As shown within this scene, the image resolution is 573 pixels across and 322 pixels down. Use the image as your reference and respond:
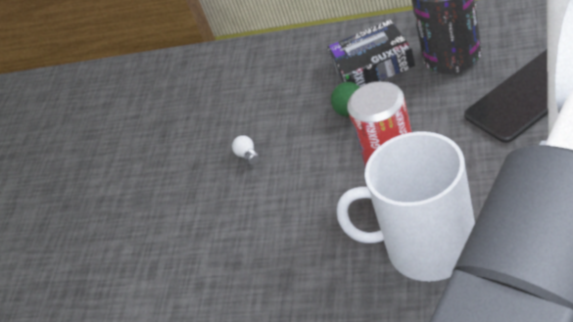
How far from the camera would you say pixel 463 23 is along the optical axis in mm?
936

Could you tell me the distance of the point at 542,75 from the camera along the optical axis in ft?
3.067

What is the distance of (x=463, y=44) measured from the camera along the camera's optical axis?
954mm

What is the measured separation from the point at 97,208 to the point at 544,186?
2.349ft

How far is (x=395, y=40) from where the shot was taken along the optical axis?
101.0 centimetres

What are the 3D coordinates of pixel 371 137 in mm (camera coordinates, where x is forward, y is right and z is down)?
(797, 80, -22)

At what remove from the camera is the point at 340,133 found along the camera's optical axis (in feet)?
3.183

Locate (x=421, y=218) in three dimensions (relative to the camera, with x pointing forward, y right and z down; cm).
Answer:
(73.4, 11.7, 5.0)

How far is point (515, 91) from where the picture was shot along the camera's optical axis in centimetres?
92.9

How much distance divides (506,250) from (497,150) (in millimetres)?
552

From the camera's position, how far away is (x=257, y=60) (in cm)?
110.6

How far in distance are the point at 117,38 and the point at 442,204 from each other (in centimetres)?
176.5

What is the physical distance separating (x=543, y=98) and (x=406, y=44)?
17.4cm

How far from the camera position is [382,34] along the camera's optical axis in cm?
102.4

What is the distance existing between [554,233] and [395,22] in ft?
2.496

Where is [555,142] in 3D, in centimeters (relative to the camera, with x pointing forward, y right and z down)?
(38.9, 12.3, -0.8)

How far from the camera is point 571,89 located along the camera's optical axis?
0.404 m
